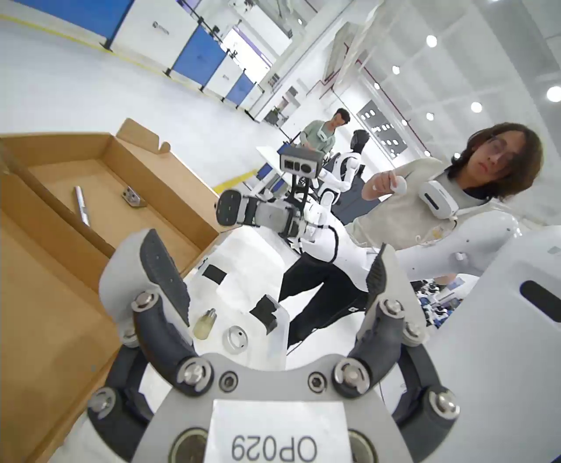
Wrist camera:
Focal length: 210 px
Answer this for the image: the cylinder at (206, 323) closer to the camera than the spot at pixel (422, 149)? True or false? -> true
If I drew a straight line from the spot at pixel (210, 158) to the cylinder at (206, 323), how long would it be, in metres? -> roughly 2.529 metres
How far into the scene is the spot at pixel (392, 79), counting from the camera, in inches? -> roughly 206.5 inches
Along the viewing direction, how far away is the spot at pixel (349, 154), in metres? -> roughly 2.135 metres
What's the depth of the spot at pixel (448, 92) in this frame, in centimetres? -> roughly 415.3 centimetres
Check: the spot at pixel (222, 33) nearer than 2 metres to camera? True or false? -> false
